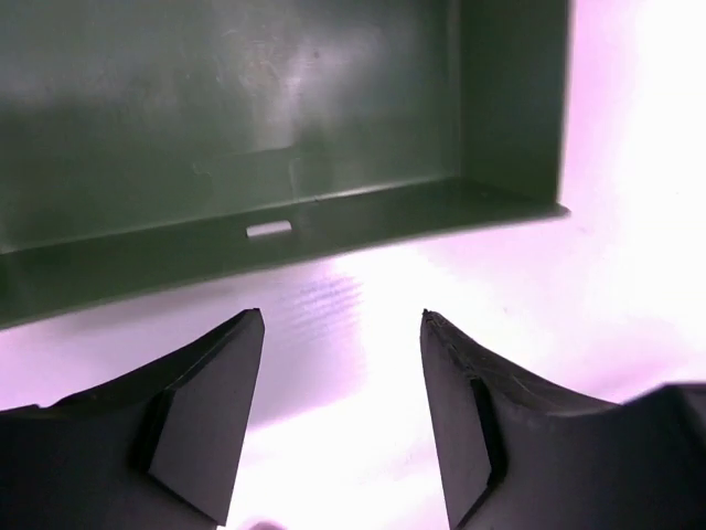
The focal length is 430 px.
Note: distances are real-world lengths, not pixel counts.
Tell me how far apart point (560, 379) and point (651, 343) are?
70 millimetres

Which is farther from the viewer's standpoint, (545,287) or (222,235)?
(545,287)

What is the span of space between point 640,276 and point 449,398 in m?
0.208

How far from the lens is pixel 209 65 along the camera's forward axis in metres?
0.151

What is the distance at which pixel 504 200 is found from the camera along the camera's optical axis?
0.493ft

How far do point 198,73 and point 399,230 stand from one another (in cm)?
9.1

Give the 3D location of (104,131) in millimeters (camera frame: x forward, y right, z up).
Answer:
(147, -87, 46)

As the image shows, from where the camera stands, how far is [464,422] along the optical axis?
0.085 m

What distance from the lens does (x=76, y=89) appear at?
0.141 metres

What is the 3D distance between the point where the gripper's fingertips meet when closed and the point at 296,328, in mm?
47

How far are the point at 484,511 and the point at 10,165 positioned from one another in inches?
6.70

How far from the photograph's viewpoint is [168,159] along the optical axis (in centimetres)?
15.5

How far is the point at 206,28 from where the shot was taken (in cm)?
14.8

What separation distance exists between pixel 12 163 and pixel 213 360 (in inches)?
4.22

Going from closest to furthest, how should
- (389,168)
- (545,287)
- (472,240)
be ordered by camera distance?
(389,168) → (472,240) → (545,287)

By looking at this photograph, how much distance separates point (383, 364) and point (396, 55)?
5.40 inches

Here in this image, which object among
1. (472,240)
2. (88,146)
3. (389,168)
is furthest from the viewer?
(472,240)

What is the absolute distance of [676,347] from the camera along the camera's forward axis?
0.278 meters

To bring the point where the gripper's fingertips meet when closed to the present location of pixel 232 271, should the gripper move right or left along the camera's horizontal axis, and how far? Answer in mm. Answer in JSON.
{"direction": "left", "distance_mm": 27}

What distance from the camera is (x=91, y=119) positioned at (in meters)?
0.145

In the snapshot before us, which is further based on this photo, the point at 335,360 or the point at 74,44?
the point at 335,360

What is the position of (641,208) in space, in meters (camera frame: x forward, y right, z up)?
(0.233, 0.155, 0.031)

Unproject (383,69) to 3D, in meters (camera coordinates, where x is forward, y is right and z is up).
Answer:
(0.170, 0.010, 0.077)

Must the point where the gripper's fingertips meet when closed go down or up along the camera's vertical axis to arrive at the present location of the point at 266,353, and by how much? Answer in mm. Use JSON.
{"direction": "down", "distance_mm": 20}

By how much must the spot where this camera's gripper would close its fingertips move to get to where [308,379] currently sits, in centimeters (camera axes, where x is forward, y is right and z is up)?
(5.0, -1.6, -3.4)

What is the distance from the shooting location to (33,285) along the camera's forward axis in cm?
11.9
